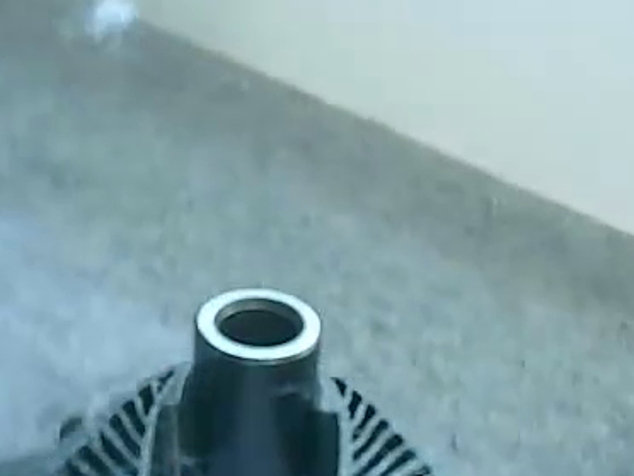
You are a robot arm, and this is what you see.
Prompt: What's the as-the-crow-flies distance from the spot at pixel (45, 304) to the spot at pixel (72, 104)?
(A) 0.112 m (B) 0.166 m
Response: (B)

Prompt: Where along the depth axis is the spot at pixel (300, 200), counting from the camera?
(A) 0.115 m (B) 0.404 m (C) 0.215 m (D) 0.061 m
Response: (B)

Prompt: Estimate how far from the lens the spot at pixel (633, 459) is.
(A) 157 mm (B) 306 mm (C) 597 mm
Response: (B)

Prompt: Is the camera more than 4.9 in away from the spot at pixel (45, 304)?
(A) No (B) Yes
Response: (B)

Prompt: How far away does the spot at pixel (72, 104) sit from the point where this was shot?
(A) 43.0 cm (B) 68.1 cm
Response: (A)

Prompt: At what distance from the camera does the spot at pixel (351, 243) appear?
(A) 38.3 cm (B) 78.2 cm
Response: (A)

